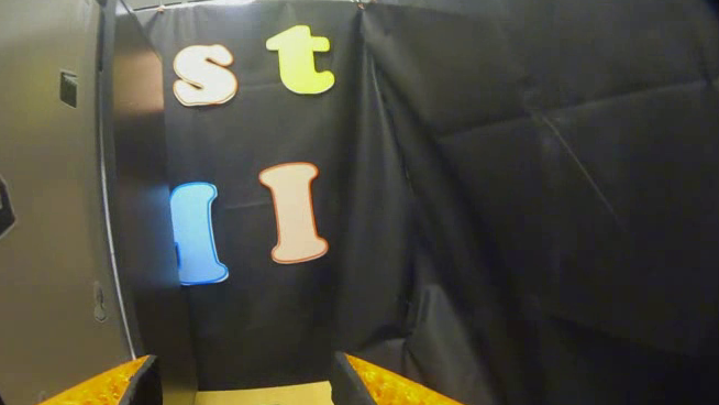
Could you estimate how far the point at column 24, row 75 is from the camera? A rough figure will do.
~164 mm

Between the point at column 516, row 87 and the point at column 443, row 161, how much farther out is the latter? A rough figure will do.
~295 mm

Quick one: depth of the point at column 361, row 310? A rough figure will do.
~1076 mm

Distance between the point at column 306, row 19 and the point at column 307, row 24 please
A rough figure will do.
~28 mm

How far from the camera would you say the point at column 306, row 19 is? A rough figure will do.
~1062 mm

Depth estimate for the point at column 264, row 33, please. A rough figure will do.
~995 mm

